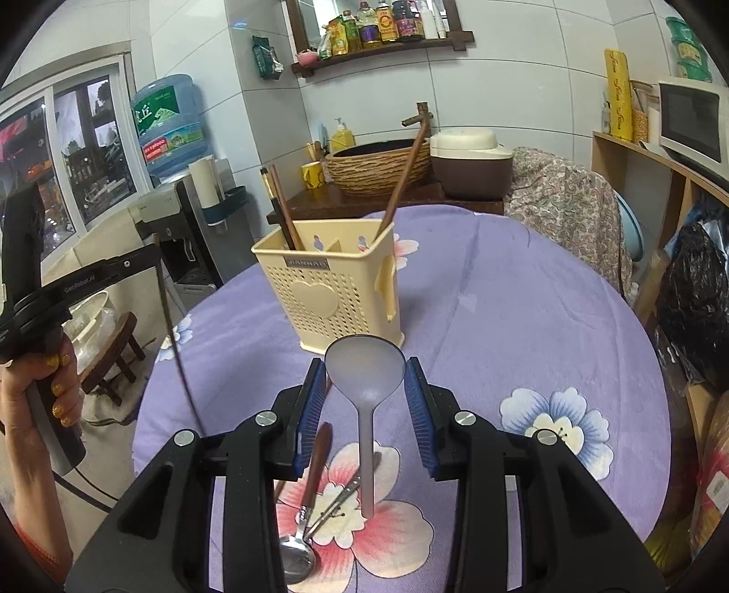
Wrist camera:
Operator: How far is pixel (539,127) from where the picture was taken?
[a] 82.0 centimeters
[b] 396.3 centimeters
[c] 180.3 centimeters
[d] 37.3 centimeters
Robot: a
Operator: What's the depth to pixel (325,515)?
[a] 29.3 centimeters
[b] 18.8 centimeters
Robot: b
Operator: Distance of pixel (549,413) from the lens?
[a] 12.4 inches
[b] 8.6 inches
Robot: b
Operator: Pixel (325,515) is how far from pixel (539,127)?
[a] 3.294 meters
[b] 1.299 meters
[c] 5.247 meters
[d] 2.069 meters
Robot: b
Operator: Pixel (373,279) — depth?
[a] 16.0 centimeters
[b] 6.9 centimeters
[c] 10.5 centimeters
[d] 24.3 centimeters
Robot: d
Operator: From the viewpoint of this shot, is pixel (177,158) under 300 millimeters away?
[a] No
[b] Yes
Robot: a
